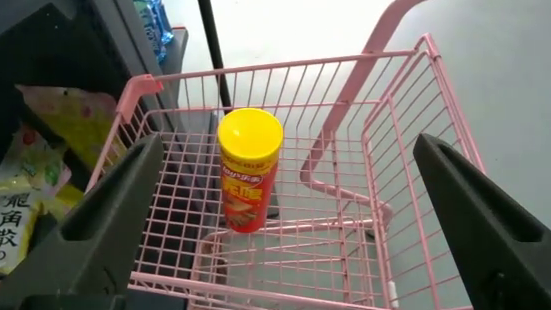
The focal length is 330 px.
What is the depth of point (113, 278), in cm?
8.2
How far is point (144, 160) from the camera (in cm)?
10.7
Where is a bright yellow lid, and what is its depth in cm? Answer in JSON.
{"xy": [250, 129], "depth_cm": 33.6}
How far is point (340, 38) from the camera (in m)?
1.774
